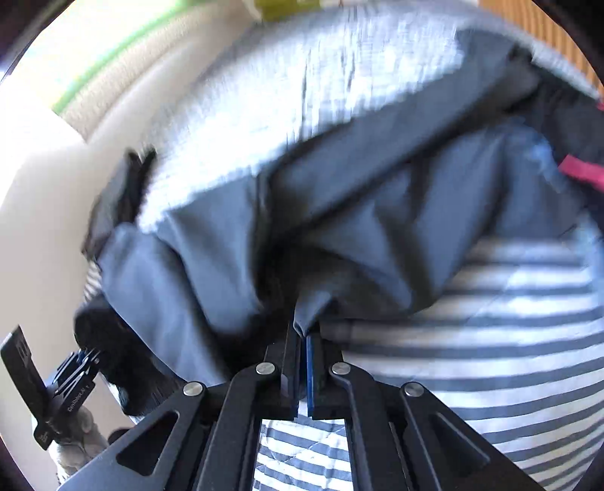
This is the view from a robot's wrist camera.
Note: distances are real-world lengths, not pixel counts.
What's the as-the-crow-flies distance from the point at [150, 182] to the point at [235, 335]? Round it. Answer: My estimate is 41 centimeters.
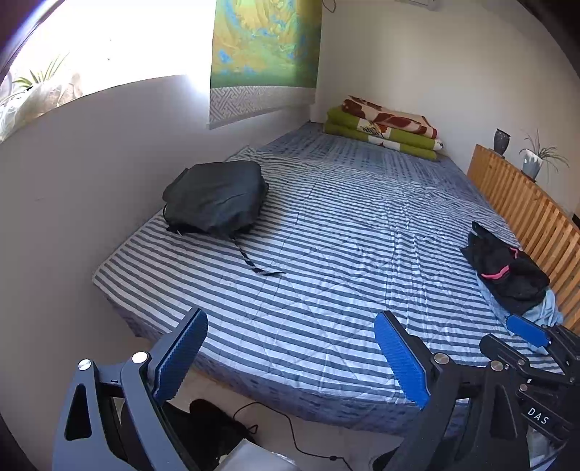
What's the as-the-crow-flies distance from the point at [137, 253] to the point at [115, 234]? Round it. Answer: My estimate is 12 centimeters.
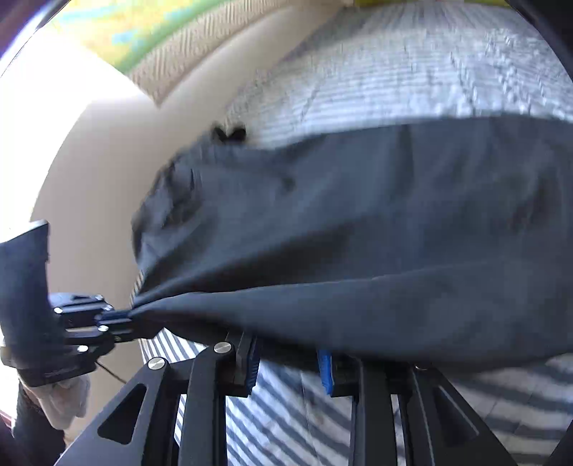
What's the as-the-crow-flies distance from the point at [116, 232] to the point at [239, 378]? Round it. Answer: My estimate is 69 centimeters.
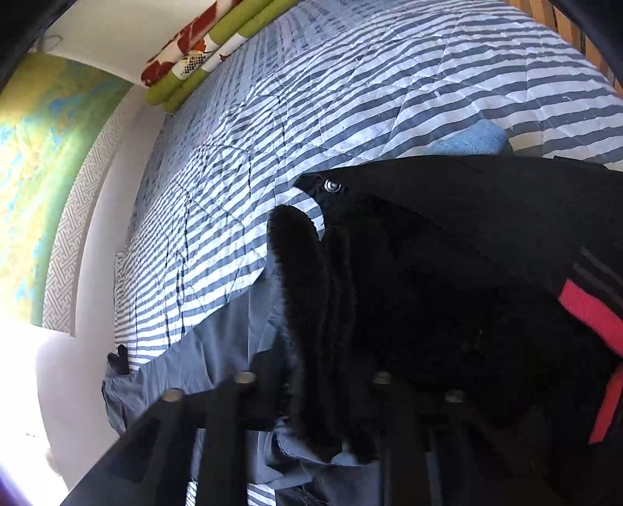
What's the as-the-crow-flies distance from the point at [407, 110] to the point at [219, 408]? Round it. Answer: My estimate is 22 centimeters.
